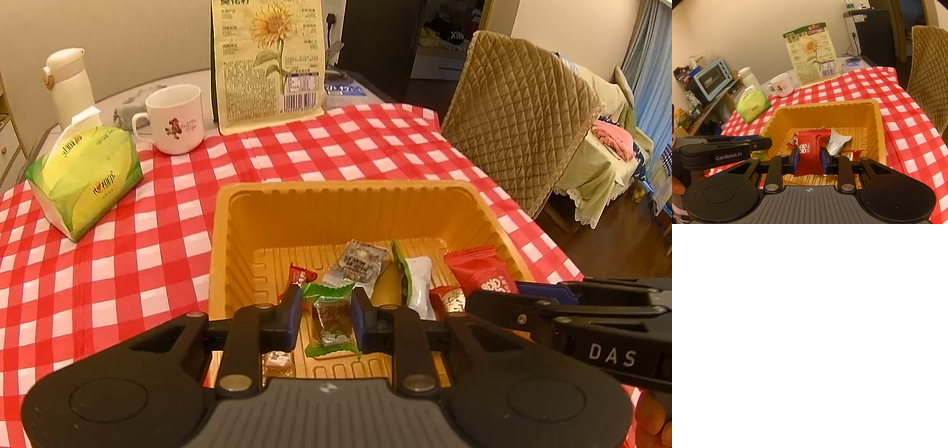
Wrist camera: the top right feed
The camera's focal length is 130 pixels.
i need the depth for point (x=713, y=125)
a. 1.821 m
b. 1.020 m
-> b
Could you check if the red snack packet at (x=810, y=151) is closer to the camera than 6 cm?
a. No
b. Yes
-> a
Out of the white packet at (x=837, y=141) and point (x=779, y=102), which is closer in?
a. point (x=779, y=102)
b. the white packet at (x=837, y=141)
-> b
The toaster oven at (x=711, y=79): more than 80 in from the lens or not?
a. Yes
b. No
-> b
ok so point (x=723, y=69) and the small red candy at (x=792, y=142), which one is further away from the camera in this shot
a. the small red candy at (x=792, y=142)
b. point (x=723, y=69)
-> b
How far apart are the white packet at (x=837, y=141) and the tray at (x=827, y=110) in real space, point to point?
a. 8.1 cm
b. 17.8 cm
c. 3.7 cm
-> a
